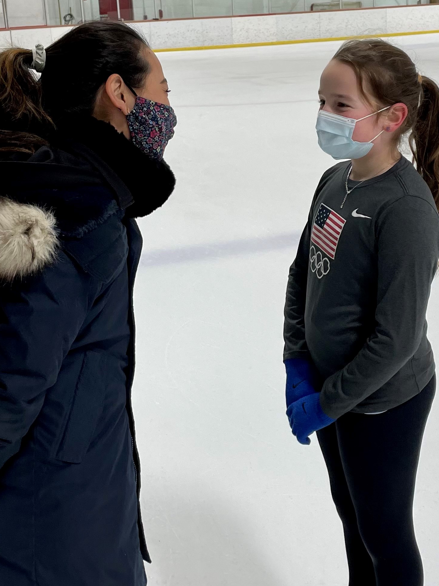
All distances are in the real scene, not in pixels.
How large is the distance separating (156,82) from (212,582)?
4.32ft

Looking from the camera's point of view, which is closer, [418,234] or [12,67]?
[12,67]

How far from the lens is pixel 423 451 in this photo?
250cm

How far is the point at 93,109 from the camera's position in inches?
45.8

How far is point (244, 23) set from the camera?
18.7 m

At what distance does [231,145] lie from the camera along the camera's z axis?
698 centimetres

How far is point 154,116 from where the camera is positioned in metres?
1.20

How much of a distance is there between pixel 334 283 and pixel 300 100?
26.8ft

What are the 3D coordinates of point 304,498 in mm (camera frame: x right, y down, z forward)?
(236, 561, 2356)

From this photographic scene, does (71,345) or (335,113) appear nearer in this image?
(71,345)

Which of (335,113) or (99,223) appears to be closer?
(99,223)

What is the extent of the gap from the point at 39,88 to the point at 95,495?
57 centimetres

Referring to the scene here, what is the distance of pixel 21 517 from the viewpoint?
1.21m

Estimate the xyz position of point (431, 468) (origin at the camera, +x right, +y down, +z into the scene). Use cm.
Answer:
(61, 50, 244)

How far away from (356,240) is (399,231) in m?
0.09

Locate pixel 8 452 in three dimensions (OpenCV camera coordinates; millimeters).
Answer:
(-276, 207, 1144)

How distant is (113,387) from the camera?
122 cm

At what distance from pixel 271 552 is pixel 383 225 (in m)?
1.06

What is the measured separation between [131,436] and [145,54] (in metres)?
0.57

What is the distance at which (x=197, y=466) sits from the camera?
2535 mm

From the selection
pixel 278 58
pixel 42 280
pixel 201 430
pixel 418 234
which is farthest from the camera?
pixel 278 58

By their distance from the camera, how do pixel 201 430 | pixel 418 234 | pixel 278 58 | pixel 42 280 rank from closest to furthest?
pixel 42 280, pixel 418 234, pixel 201 430, pixel 278 58

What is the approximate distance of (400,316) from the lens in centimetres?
142
